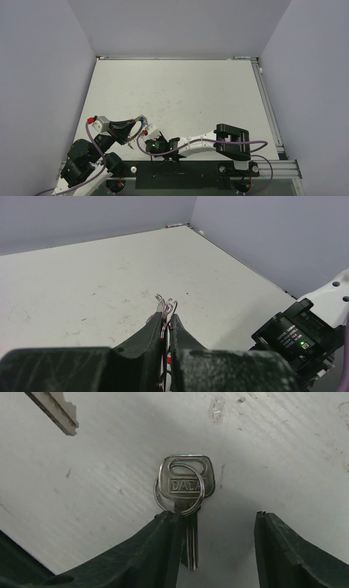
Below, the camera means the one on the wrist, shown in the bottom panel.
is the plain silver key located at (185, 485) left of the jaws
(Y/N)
Y
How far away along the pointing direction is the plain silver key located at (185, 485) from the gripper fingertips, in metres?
0.012 m from the fingertips.
